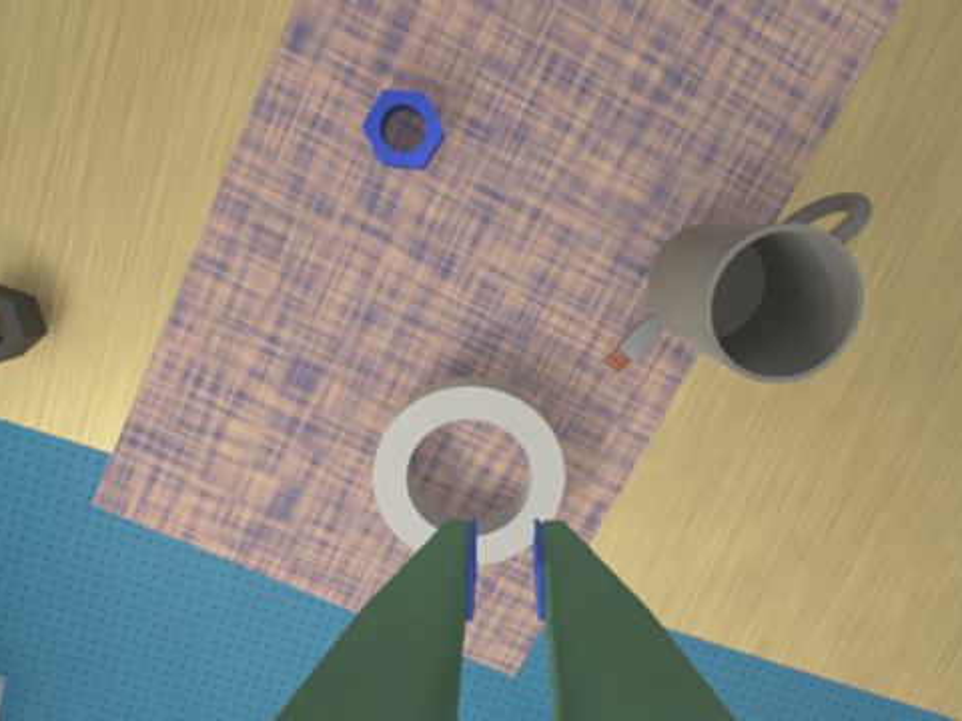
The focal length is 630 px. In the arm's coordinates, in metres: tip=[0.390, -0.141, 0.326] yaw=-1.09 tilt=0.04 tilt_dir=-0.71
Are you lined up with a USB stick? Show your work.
USB stick: at (636, 343)
Going straight down, the gripper lands at: (490, 353)
Error right in the picture ≈ 0.089 m
Error up in the picture ≈ 0.008 m
Picture right, in the arm's axes = (cos(yaw), sin(yaw)) = (cos(-1.09), sin(-1.09)) = (0.462, -0.887)
Picture up, in the arm's axes = (-sin(yaw), cos(yaw)) = (0.887, 0.462)
Move = error right × picture right + error up × picture up = 0.089 × (0.462, -0.887) + 0.008 × (0.887, 0.462) = (0.048, -0.075) m
New position = tip + move = (0.390, -0.141) + (0.048, -0.075) = (0.438, -0.216) m
Distance to move = √(0.048² + (-0.075)²) = 0.089 m
Lined up (within 0.02 m)? 0.089 ≥ 0.02, so no
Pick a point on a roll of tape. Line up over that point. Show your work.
Roll of tape: at (479, 403)
Going straight down, the gripper lands at: (490, 353)
Error right in the picture ≈ -0.006 m
Error up in the picture ≈ -0.025 m
Picture right, in the arm's axes = (cos(yaw), sin(yaw)) = (cos(-1.09), sin(-1.09)) = (0.462, -0.887)
Picture up, in the arm's axes = (-sin(yaw), cos(yaw)) = (0.887, 0.462)
Move = error right × picture right + error up × picture up = -0.006 × (0.462, -0.887) + (-0.025) × (0.887, 0.462) = (-0.025, -0.006) m
New position = tip + move = (0.390, -0.141) + (-0.025, -0.006) = (0.365, -0.147) m
Distance to move = √((-0.025)² + (-0.006)²) = 0.026 m
Lined up before the move (within 0.02 m)? 0.026 ≥ 0.02, so no
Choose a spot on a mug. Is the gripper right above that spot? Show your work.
Mug: at (764, 289)
Going straight down, the gripper lands at: (490, 353)
Error right in the picture ≈ 0.165 m
Error up in the picture ≈ 0.040 m
Picture right, in the arm's axes = (cos(yaw), sin(yaw)) = (cos(-1.09), sin(-1.09)) = (0.462, -0.887)
Picture up, in the arm's axes = (-sin(yaw), cos(yaw)) = (0.887, 0.462)
Move = error right × picture right + error up × picture up = 0.165 × (0.462, -0.887) + 0.040 × (0.887, 0.462) = (0.112, -0.128) m
New position = tip + move = (0.390, -0.141) + (0.112, -0.128) = (0.502, -0.269) m
Distance to move = √(0.112² + (-0.128)²) = 0.170 m
Lined up (within 0.02 m)? 0.170 ≥ 0.02, so no
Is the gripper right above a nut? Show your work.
Nut: at (381, 119)
Going straight down, the gripper lands at: (490, 353)
Error right in the picture ≈ -0.059 m
Error up in the picture ≈ 0.133 m
Picture right, in the arm's axes = (cos(yaw), sin(yaw)) = (cos(-1.09), sin(-1.09)) = (0.462, -0.887)
Picture up, in the arm's axes = (-sin(yaw), cos(yaw)) = (0.887, 0.462)
Move = error right × picture right + error up × picture up = -0.059 × (0.462, -0.887) + 0.133 × (0.887, 0.462) = (0.091, 0.114) m
New position = tip + move = (0.390, -0.141) + (0.091, 0.114) = (0.481, -0.027) m
Distance to move = √(0.091² + 0.114²) = 0.146 m
Lined up (within 0.02 m)? 0.146 ≥ 0.02, so no
